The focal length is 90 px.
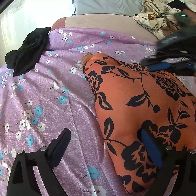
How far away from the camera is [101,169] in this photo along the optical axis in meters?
0.102

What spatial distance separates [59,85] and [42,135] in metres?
0.128

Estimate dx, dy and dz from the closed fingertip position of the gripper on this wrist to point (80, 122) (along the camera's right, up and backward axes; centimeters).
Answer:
(-4.1, 0.0, -2.9)

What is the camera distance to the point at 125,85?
124 mm

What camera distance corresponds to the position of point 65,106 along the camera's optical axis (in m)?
0.179

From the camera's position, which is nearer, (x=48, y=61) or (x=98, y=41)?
(x=48, y=61)

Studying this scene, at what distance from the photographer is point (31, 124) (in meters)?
0.145

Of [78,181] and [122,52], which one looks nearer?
[78,181]

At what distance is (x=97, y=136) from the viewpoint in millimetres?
135

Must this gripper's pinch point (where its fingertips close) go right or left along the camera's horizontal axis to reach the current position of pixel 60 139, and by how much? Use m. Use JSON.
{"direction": "left", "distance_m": 0.050}

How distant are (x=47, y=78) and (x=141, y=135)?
0.262 m

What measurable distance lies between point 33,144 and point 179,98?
269mm

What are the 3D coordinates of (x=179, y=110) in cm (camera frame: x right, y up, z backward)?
(12.4, -1.6, -10.0)

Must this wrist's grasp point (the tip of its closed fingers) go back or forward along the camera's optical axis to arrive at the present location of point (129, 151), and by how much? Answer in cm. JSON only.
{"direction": "back", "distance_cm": 4.4}

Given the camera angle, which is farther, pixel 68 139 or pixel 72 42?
pixel 72 42

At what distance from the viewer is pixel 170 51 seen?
0.333 feet

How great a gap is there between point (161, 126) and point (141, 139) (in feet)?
0.111

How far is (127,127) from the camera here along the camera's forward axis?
98 millimetres

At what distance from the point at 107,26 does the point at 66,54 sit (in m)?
0.276

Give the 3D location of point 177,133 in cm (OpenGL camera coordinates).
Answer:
(10.3, -4.5, -8.1)

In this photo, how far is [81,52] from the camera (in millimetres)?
359

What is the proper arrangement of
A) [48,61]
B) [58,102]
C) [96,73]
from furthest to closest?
[48,61], [58,102], [96,73]

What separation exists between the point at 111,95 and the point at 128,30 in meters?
0.498

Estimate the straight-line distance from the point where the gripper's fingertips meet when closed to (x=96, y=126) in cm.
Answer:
2.4

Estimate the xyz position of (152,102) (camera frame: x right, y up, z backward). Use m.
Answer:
(0.073, -0.005, -0.109)

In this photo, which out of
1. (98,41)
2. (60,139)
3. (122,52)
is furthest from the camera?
(98,41)

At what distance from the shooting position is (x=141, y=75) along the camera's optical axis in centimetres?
14.2
